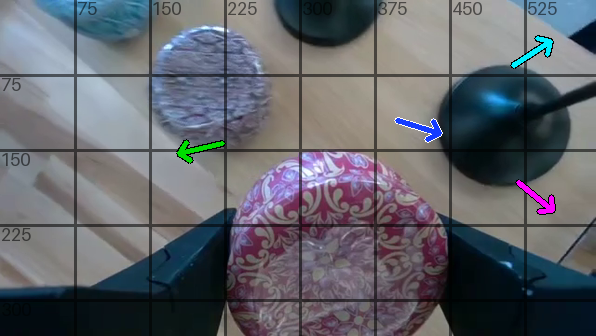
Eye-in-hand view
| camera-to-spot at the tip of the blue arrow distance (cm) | 18 |
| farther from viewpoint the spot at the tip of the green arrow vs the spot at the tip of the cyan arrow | spot at the tip of the green arrow |
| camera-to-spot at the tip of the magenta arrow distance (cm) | 17 |
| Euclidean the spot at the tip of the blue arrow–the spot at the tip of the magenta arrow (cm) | 8 |
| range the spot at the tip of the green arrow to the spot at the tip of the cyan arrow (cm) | 34 |
